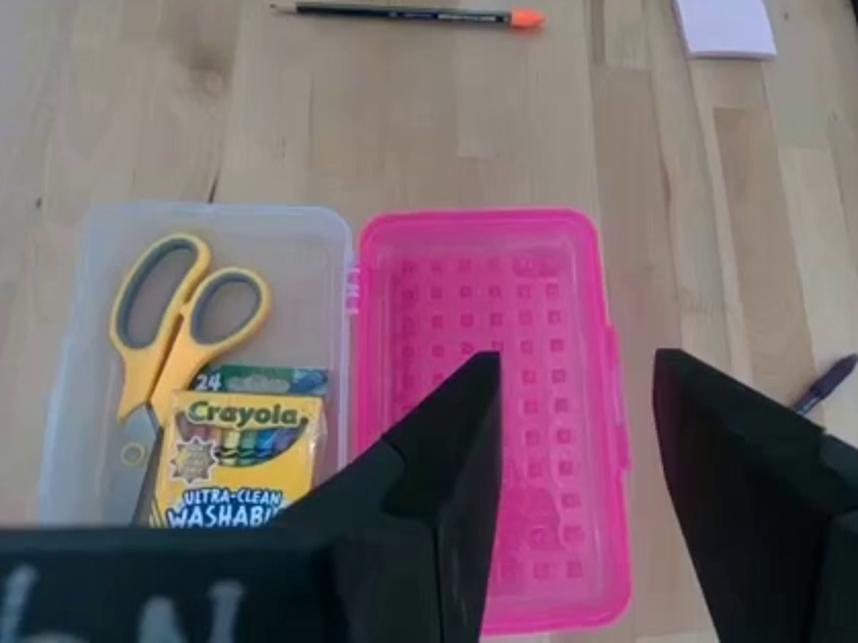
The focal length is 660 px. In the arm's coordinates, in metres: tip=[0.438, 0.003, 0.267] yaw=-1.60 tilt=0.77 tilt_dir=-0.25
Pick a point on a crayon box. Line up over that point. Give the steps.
Crayon box: pixel (240, 449)
Spot straight below the gripper: (433, 495)
Error right in the image ≈ -0.097 m
Error up in the image ≈ 0.017 m
Image right, in the arm's axes = (cos(yaw), sin(yaw)) = (cos(-1.60), sin(-1.60)) = (-0.029, -1.000)
Image up, in the arm's axes = (-sin(yaw), cos(yaw)) = (1.000, -0.029)
Move = error right × image right + error up × image up = -0.097 × (-0.029, -1.000) + 0.017 × (1.000, -0.029) = (0.020, 0.097) m
Target = tip + move = (0.438, 0.003) + (0.020, 0.097) = (0.458, 0.100) m
Length of the move = √(0.020² + 0.097²) = 0.099 m
Lined up before the move (within 0.02 m)? 0.099 ≥ 0.02, so no
